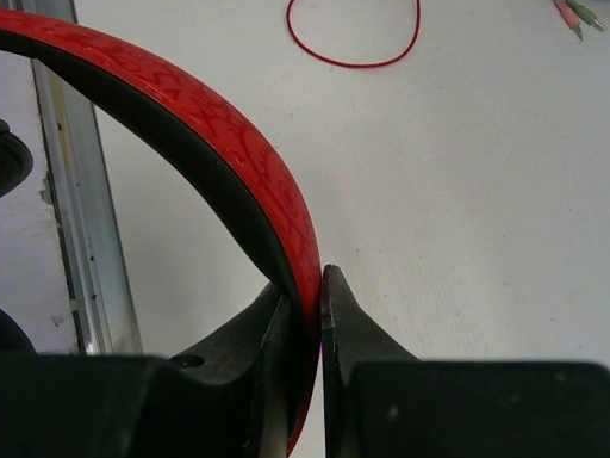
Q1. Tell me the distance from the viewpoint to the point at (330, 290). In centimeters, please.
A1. 12.4

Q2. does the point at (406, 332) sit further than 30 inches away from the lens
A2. no

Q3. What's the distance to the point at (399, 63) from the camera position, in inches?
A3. 16.4

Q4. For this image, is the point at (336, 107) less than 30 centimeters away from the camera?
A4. no

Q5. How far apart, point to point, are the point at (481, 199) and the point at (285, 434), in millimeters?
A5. 324

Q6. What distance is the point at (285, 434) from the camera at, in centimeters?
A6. 11.4

